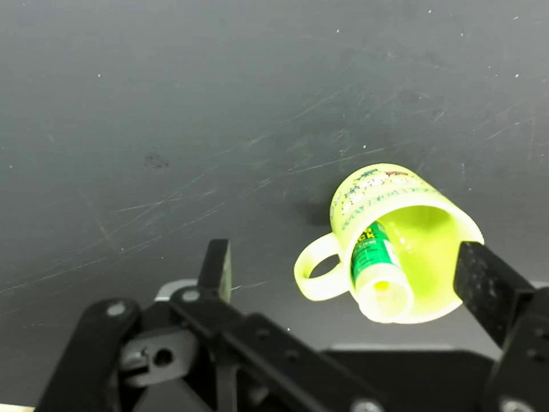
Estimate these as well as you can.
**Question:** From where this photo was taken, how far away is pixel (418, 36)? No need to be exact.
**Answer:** 0.31 m

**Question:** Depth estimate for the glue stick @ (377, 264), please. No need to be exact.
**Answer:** 0.25 m

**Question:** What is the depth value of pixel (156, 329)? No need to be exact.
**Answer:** 0.11 m

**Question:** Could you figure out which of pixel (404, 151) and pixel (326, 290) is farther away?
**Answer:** pixel (404, 151)

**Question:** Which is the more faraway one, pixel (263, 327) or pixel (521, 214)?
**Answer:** pixel (521, 214)

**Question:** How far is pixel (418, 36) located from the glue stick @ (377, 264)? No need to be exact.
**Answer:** 0.17 m

